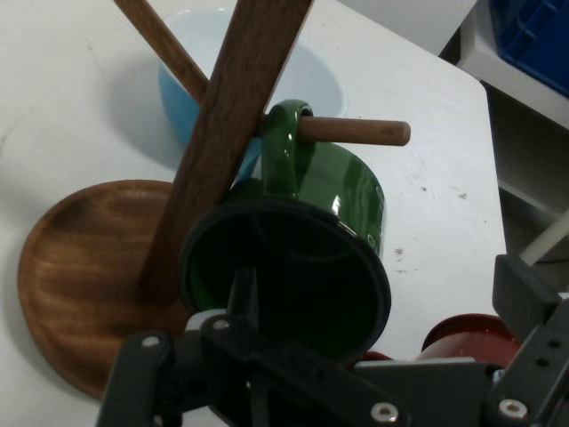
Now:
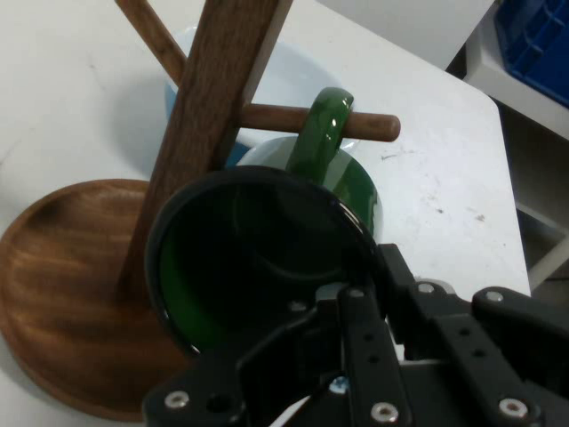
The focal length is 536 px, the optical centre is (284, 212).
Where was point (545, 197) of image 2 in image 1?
[537, 181]
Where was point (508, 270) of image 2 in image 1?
[488, 247]
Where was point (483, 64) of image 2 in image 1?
[476, 49]
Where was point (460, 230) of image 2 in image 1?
[443, 207]
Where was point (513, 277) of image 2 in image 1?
[492, 255]
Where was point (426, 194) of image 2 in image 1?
[411, 173]
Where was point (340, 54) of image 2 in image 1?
[332, 38]
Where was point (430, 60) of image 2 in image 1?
[424, 44]
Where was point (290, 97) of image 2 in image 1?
hidden
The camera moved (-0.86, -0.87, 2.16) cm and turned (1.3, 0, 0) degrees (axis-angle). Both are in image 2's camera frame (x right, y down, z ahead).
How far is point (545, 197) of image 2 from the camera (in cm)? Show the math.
In image 1: (537, 181)
Lens distortion: small
With the camera's turn undone = (537, 181) rotated by (-1.3, 0, 0) degrees = (537, 193)
Shift in x = 537 - 545 = -8 px, too small to triangulate
Depth: about 129.8 cm
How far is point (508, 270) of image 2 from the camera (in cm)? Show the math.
In image 1: (488, 247)
Lens distortion: small
With the camera's turn undone = (488, 247) rotated by (-1.3, 0, 0) degrees = (488, 259)
Shift in x = 488 - 508 = -20 px
Pixels from centre = 488 - 284 = 204 px
Depth = (focal length * move right - pixels from centre * move ahead) / shift = (536 * (-0.86) - 204 * 2.16) / (-20) = (-460.96 - 440.64) / (-20) = -901.6 / (-20) = 45.1 cm
